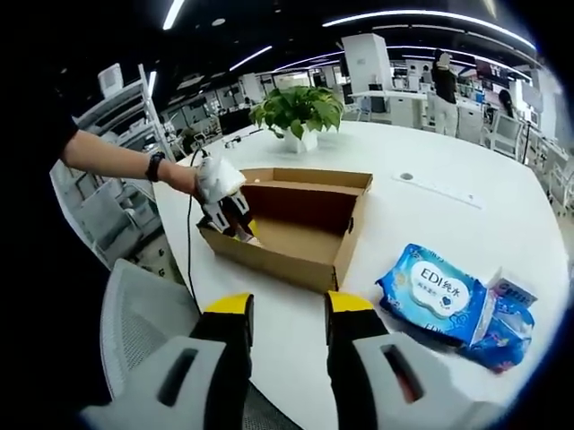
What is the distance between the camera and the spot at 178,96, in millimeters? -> 4252 mm.
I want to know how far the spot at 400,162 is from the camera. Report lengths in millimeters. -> 532 mm.
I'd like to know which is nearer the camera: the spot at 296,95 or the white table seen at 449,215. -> The white table seen at 449,215.
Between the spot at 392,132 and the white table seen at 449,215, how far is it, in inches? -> 25.1 in.
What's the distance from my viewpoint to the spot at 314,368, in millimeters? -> 183 mm.
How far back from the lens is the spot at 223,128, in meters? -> 2.701 m.
